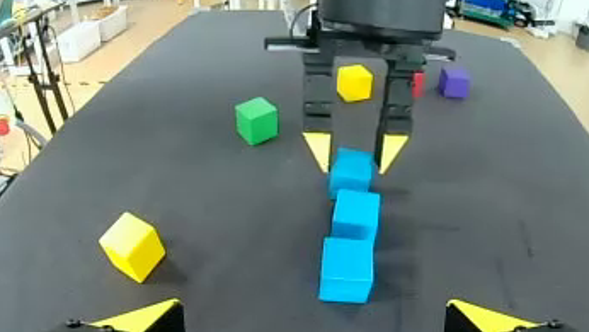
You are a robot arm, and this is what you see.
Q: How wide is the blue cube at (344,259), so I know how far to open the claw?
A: 3 cm.
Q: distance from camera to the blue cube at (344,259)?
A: 21 cm.
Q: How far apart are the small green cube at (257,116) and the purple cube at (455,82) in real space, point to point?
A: 25 cm.
